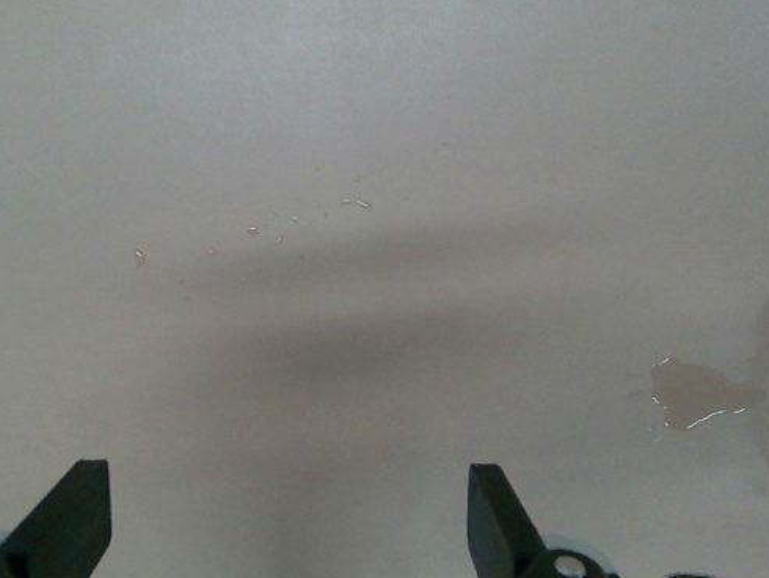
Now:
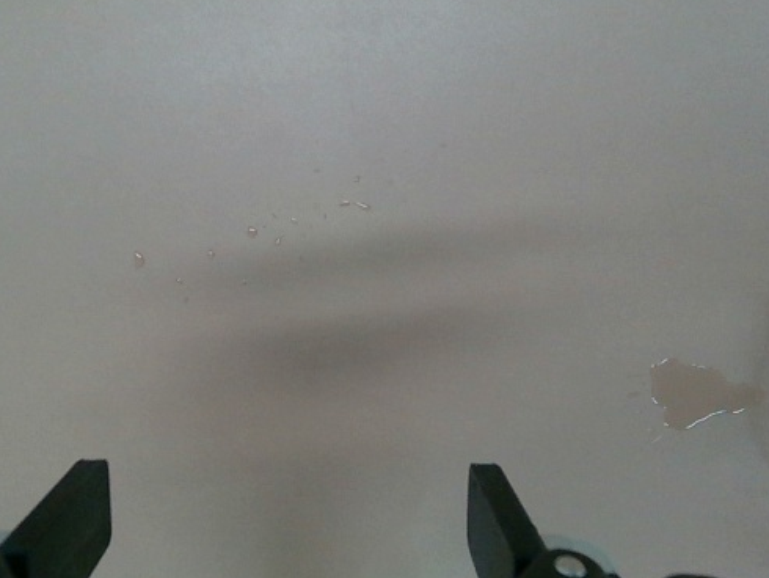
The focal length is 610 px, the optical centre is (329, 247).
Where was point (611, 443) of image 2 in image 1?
[611, 443]
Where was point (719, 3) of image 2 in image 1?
[721, 2]
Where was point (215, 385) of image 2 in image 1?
[216, 384]
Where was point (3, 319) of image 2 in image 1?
[3, 318]
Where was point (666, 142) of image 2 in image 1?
[667, 141]
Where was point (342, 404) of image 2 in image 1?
[343, 403]
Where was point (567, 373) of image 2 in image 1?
[568, 372]
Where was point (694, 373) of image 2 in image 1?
[695, 372]
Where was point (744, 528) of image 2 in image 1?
[745, 528]
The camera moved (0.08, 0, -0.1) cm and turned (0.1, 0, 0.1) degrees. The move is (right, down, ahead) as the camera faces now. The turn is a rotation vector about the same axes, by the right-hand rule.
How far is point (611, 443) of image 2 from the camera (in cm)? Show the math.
Match in image 1: (611, 443)
Lens distortion: small
With the camera's turn undone = (611, 443) rotated by (-0.1, 0, -0.1) degrees = (612, 444)
Parallax in x = 612 - 611 = 1 px, too small to triangulate
Estimated depth: about 56.6 cm
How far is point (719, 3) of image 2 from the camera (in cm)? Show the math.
Match in image 1: (721, 2)
Lens distortion: small
With the camera's turn undone = (721, 2) rotated by (-0.1, 0, -0.1) degrees = (720, 3)
Parallax in x = 720 - 719 = 1 px, too small to triangulate
Estimated depth: about 48.1 cm
